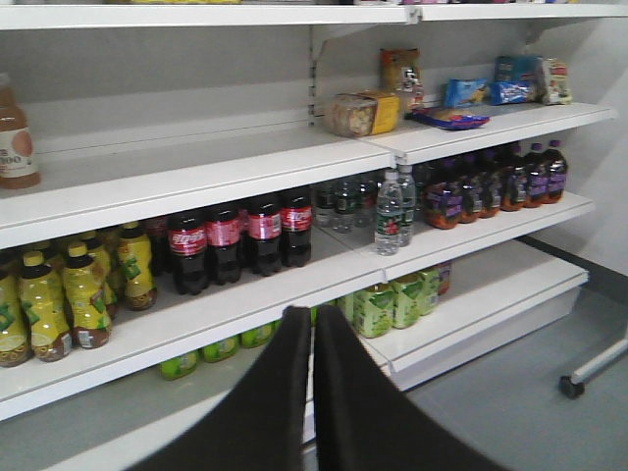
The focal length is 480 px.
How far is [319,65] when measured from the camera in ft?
4.28

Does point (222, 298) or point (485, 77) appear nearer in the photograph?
point (222, 298)

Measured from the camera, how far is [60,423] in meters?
1.07

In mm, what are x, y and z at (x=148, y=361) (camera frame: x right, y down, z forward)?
(-306, 263, 910)

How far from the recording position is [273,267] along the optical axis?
115.9 centimetres

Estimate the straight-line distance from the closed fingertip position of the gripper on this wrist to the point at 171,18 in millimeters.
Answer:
747

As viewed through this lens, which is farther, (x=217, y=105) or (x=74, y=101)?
(x=217, y=105)

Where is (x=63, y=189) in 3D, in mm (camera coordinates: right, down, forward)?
(-436, -54, 854)

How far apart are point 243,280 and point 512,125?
82.4 cm

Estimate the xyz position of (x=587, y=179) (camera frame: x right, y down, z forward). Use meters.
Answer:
(1.001, -0.153, 1.783)

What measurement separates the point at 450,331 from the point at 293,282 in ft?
1.75

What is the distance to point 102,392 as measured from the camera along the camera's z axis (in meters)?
1.15

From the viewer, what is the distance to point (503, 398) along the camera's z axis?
4.547ft

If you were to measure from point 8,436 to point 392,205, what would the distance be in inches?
39.09

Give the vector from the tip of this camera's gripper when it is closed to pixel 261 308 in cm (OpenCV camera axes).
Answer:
(-11.0, 15.8, 91.8)

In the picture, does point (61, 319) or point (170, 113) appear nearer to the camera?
point (61, 319)

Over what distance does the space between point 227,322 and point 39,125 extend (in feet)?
1.83

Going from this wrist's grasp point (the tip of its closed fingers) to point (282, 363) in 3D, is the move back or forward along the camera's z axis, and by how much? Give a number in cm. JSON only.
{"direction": "back", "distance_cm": 3.3}

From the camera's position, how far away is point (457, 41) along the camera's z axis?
1540 mm

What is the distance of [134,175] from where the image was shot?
0.94m

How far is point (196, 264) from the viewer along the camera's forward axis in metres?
1.06

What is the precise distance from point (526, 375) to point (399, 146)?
0.85 m

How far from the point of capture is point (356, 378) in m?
0.08

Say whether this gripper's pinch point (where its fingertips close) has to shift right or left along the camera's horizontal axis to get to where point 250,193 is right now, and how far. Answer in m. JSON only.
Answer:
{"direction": "left", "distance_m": 0.118}

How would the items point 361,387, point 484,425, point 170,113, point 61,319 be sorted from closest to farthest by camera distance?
point 361,387 → point 61,319 → point 170,113 → point 484,425

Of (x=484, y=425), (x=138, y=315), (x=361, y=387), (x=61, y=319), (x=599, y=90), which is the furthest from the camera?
(x=599, y=90)

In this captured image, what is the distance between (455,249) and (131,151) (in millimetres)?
857
